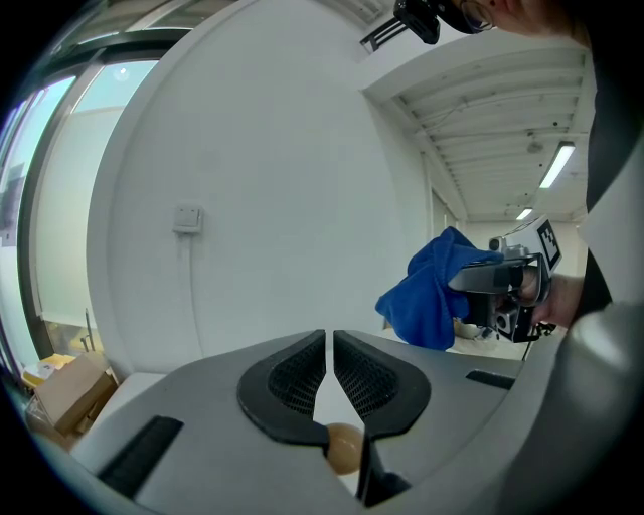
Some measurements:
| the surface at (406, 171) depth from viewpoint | 114.7 centimeters. |
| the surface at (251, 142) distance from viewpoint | 44.9 centimeters. |
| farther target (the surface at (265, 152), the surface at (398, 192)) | The surface at (398, 192). |
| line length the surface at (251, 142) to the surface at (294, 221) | 34.7 centimeters. |
